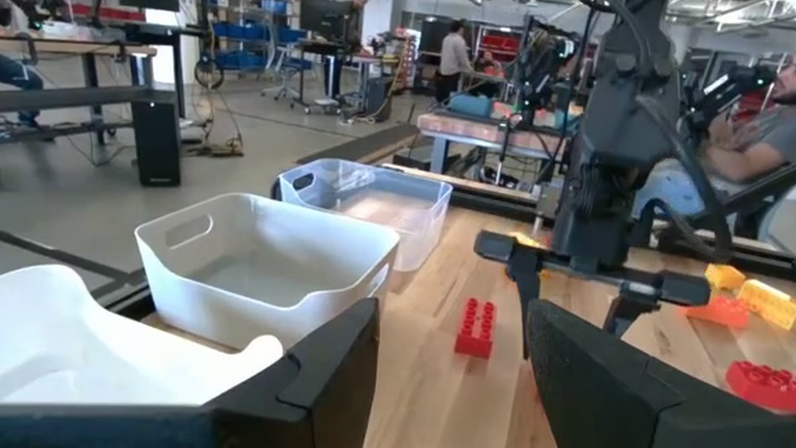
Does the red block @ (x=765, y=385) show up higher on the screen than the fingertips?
no

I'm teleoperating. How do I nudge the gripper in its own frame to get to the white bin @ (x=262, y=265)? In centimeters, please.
18.0 cm to the left; 12.8 cm down; 34.3 cm forward

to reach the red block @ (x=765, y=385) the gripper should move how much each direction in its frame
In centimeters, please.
28.6 cm to the right; 18.8 cm down; 22.0 cm forward

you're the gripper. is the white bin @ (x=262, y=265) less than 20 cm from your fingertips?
no

